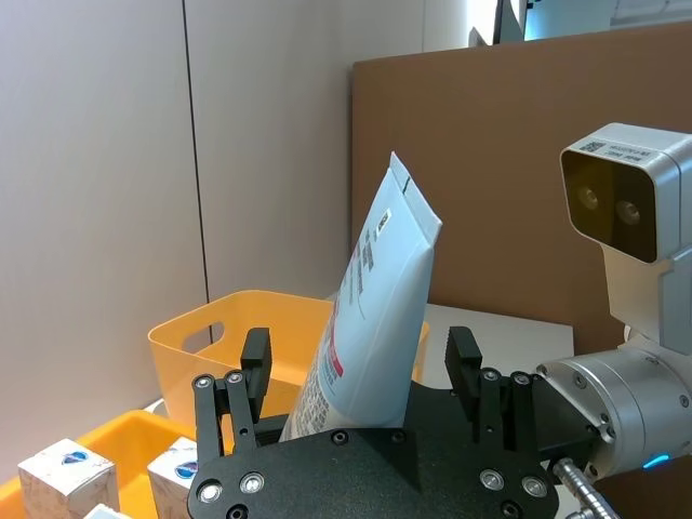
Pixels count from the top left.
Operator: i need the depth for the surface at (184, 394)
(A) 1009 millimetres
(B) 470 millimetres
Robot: (B) 470 millimetres
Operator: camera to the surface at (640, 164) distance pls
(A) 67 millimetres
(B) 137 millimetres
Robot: (B) 137 millimetres
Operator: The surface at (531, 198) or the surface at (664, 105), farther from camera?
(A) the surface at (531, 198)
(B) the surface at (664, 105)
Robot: (A) the surface at (531, 198)
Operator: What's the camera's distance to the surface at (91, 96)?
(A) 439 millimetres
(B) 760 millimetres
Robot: (A) 439 millimetres
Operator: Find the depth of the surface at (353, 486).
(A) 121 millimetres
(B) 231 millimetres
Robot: (A) 121 millimetres
